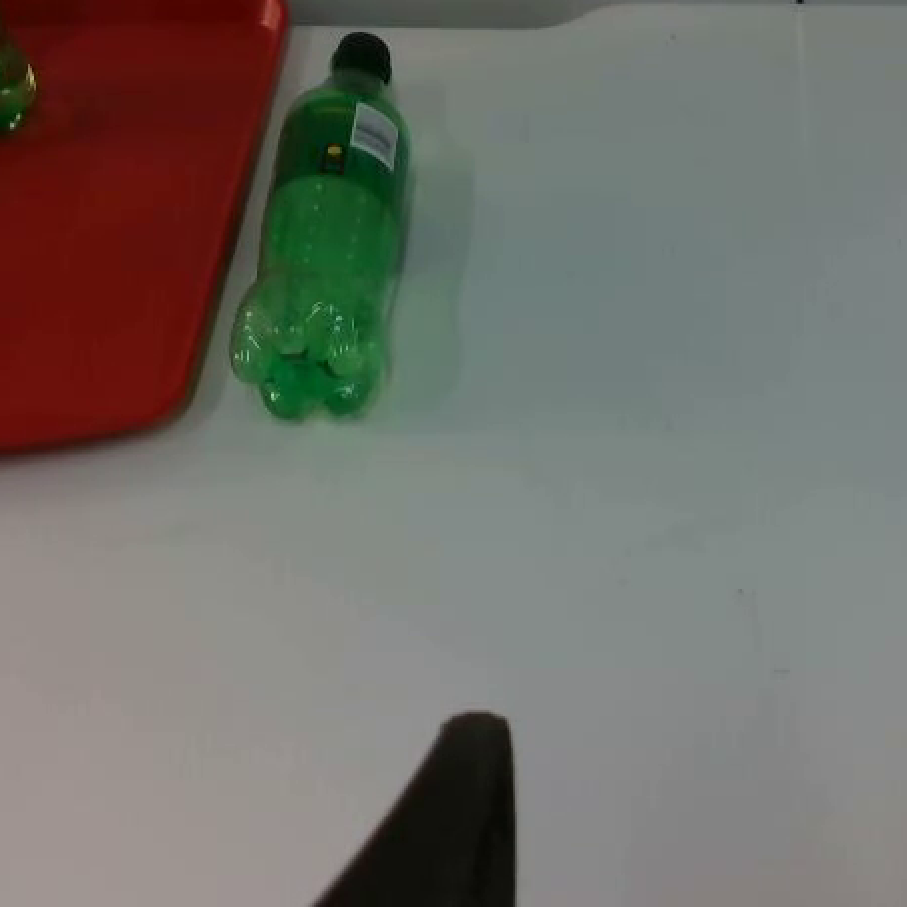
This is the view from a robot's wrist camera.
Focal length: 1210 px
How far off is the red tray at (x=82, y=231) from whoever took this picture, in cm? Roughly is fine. Around 60 centimetres
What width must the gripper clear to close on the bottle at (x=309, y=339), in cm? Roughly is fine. Around 6 centimetres
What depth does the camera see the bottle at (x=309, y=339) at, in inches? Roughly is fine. Around 19 inches
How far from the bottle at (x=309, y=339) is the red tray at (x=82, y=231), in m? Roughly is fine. Around 0.18 metres
